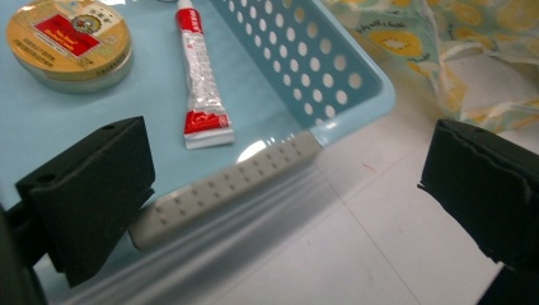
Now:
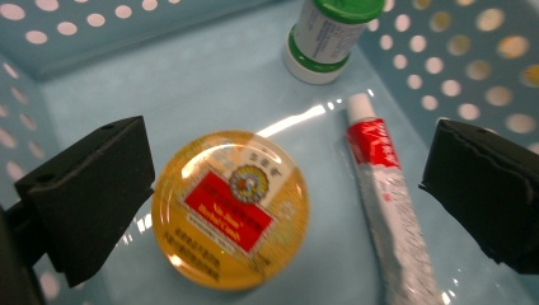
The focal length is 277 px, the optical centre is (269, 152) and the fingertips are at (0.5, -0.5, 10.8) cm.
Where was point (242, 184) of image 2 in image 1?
[81, 23]
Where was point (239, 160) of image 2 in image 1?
[82, 12]
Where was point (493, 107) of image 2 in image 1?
out of view
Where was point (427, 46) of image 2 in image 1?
out of view
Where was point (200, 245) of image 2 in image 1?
[41, 49]
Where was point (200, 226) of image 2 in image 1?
[44, 40]
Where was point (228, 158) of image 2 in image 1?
[73, 9]
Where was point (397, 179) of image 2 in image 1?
[199, 39]
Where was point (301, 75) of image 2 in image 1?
out of view
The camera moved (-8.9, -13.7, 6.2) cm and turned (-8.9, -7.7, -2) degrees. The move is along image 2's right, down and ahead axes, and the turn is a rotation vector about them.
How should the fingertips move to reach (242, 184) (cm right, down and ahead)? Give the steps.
In image 1: (81, 23)
Lens distortion: small
With the camera's turn undone = (81, 23) rotated by (8.9, 7.7, 2) degrees = (123, -27)
Parallax in y = -27 − 184 = -211 px
Pixels from centre = -27 − 152 = -179 px
Depth = (focal length × move down − pixels from centre × move ahead) / parallax = (277 × (-13.7) − (-179) × 6.2) / (-211) = (-3794.9 − (-1109.8)) / (-211) = -2685.1 / (-211) = 12.7 cm
Right of the camera = (x − centre x) × depth / focal length = (242 − 269) × 12.7 / 277 = -1.2 cm
Down from the camera = (y − centre y) × depth / focal length = (184 − 152) × 12.7 / 277 = 1.5 cm
Offset = (right, down, depth) − fingertips = (-1.2, 1.5, 12.7) − (0.5, -0.5, 10.8) = (-1.7, 2.0, 1.9) cm
Would the fingertips close on that exact spot? no
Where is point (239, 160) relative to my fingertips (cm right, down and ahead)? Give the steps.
In image 1: (82, 12)
Lens distortion: small
With the camera's turn undone = (82, 12) rotated by (8.9, 7.7, 2) degrees = (123, -39)
Parallax in y = -39 − 160 = -199 px
Pixels from centre = -39 − 152 = -191 px
Depth = (focal length × move down − pixels from centre × move ahead) / parallax = (277 × (-13.7) − (-191) × 6.2) / (-199) = (-3794.9 − (-1184.2)) / (-199) = -2610.7 / (-199) = 13.1 cm
Right of the camera = (x − centre x) × depth / focal length = (239 − 269) × 13.1 / 277 = -1.4 cm
Down from the camera = (y − centre y) × depth / focal length = (160 − 152) × 13.1 / 277 = 0.4 cm
Offset = (right, down, depth) − fingertips = (-1.4, 0.4, 13.1) − (0.5, -0.5, 10.8) = (-1.9, 0.9, 2.3) cm
Would the fingertips close on that exact spot? no
